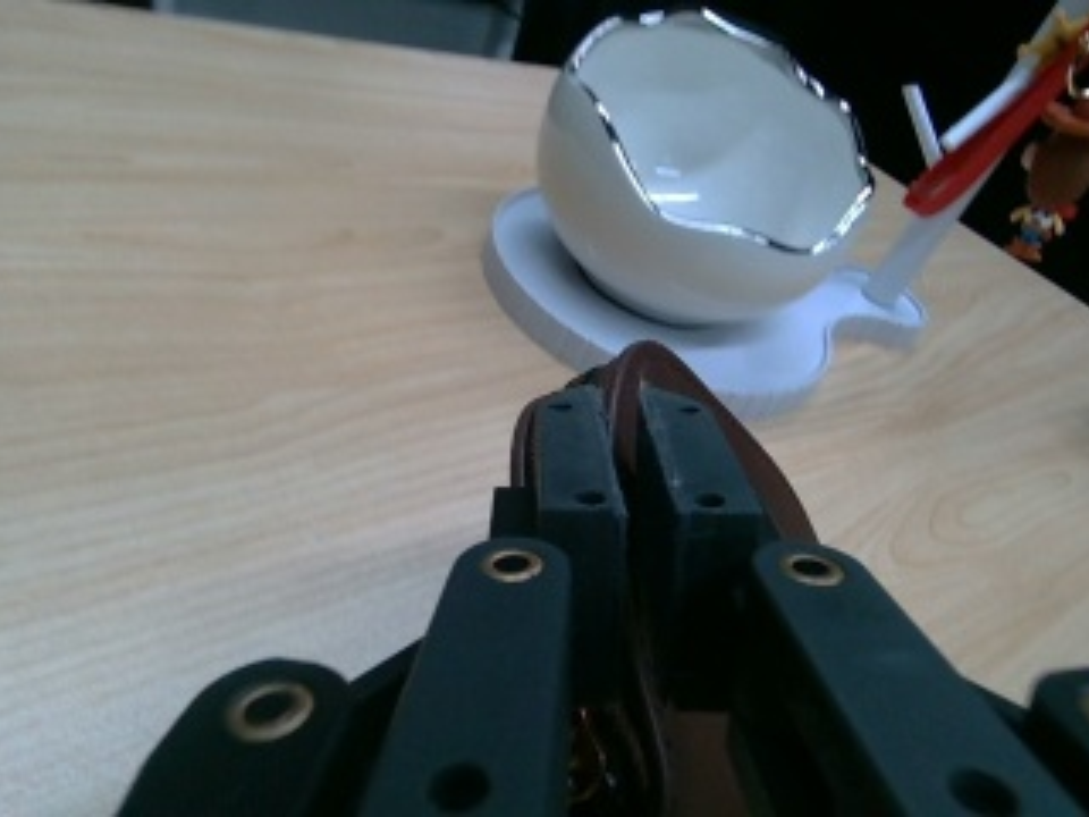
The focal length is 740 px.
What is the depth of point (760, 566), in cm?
7.2
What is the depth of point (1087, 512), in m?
0.335
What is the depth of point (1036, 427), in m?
0.386
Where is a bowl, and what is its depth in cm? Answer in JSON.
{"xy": [706, 185], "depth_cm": 35.5}
